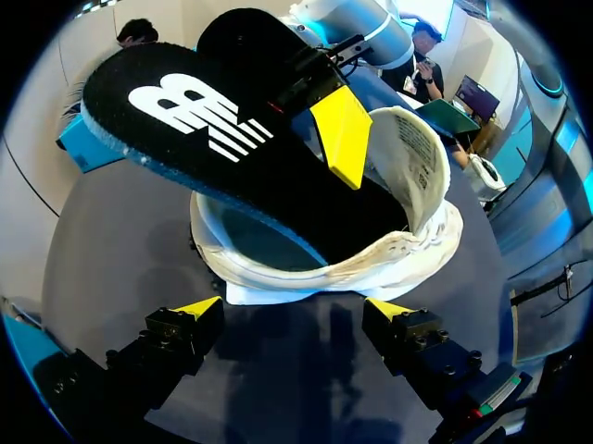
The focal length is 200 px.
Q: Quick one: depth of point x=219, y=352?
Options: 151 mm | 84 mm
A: 151 mm
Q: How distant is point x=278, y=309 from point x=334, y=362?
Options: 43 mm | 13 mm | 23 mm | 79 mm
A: 79 mm
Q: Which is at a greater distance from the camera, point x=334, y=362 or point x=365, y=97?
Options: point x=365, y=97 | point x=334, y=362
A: point x=365, y=97
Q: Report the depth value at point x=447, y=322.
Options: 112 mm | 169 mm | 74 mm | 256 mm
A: 169 mm
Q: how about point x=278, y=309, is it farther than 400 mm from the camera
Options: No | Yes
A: No
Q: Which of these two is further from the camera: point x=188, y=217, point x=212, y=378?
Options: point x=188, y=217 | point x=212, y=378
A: point x=188, y=217
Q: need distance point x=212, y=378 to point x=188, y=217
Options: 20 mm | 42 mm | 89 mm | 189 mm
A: 189 mm
